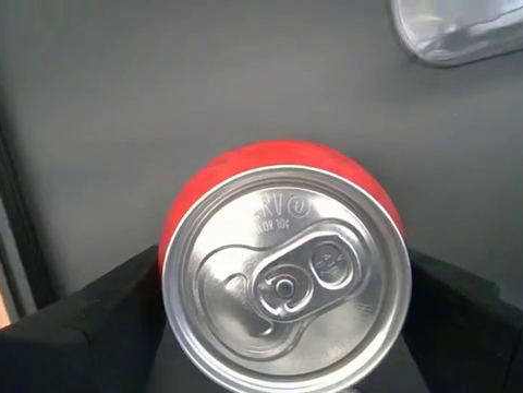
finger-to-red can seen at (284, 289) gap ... 1.3 inches
